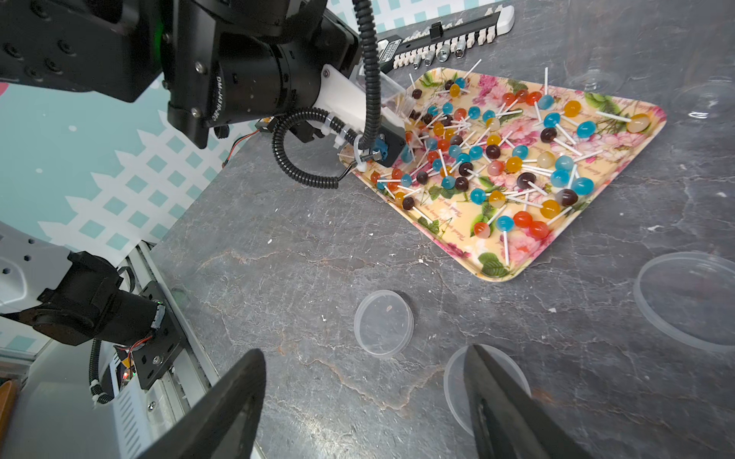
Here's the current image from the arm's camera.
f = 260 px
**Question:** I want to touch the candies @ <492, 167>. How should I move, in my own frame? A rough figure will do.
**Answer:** right by 13 cm; up by 2 cm; forward by 20 cm

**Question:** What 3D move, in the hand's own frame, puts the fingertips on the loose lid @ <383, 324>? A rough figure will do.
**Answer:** right by 2 cm; down by 10 cm; forward by 12 cm

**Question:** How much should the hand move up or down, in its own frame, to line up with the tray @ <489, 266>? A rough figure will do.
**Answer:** down by 5 cm

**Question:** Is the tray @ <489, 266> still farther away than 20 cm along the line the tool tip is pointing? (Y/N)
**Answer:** N

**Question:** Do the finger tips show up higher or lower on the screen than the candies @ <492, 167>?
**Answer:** lower

